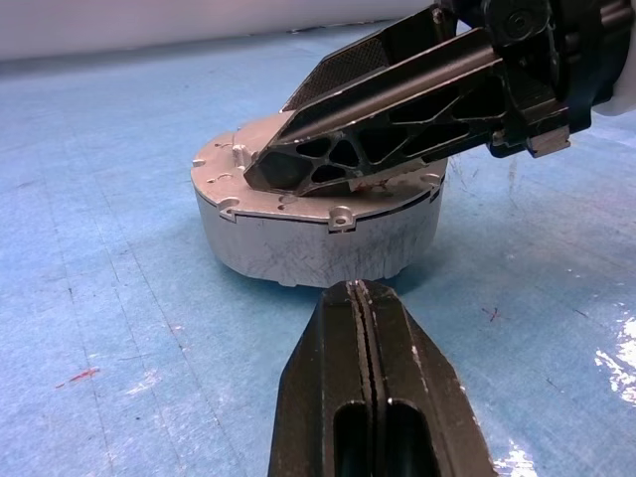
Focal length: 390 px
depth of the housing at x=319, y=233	12.5 cm
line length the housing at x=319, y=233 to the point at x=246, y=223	2.4 cm
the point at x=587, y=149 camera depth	25.4 cm
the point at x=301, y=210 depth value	12.4 cm
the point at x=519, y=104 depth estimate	10.5 cm
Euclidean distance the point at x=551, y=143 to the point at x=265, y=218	8.7 cm
